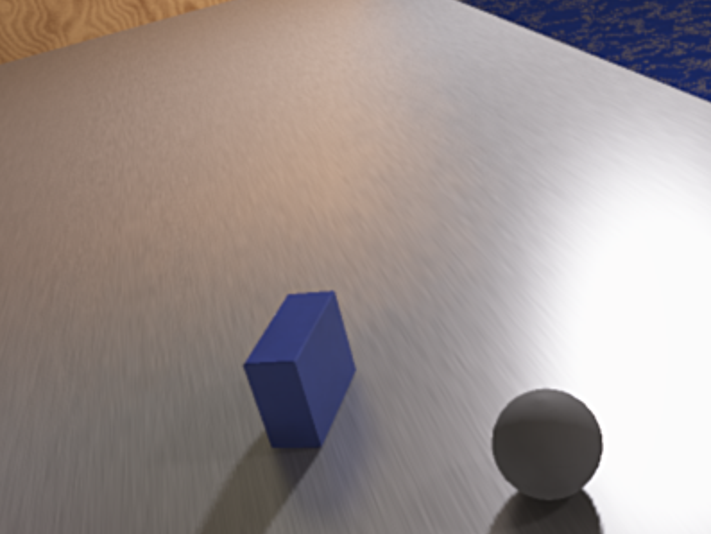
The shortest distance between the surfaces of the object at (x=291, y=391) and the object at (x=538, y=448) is 8.9 cm.
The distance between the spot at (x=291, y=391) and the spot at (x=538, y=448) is 12.1 cm.
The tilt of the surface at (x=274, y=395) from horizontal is 90°.
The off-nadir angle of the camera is 65°.
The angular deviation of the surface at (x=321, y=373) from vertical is 0°.
